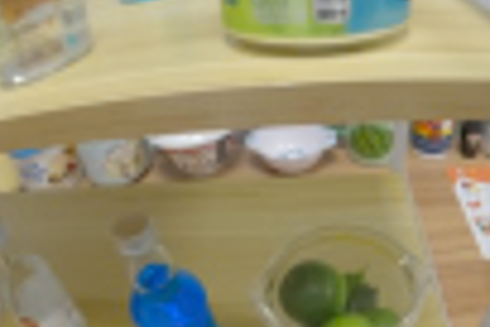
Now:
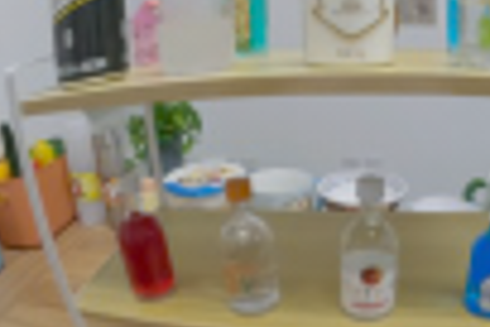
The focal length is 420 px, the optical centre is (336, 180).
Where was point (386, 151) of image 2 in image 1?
hidden
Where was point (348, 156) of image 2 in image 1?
hidden
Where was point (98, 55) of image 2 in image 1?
out of view
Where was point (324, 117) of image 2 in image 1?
hidden
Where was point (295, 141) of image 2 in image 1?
hidden
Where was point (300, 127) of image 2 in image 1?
hidden
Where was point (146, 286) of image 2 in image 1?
out of view
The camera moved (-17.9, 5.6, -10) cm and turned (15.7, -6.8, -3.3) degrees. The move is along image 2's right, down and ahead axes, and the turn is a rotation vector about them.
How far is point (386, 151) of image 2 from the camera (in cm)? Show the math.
Match in image 1: hidden, so can't triangulate
Depth ≈ 214.4 cm
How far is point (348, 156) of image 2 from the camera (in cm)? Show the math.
Match in image 1: hidden, so can't triangulate
Depth ≈ 216.9 cm
